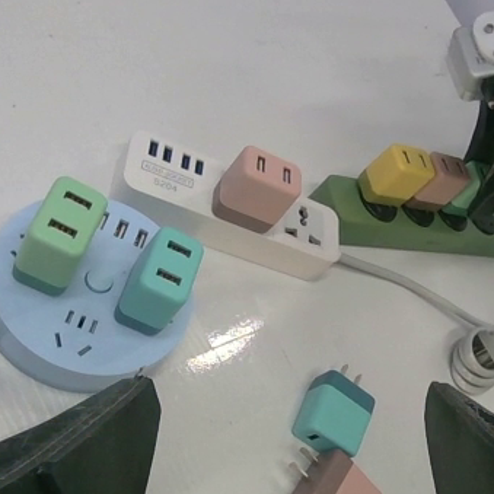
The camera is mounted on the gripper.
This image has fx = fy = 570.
Operator: If the robot picked up the yellow cube located at <394, 178> and carried it over to the teal plug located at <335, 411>, would it move up or down in the image?
Robot: Down.
Operator: in this photo, which way does the yellow cube located at <394, 178> have to slide to end up at the white power strip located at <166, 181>: right or left?
Robot: Left.
Operator: To reach the teal plug, does the white power strip need to go left or right, judging by the image?
Robot: Right.
Operator: Vertically in the frame, which direction is the white power strip from the teal plug: down or up?
Robot: Up.
Operator: gripper goes 28 centimetres forward, fingertips short of the white power strip? Return a boolean.
Robot: False
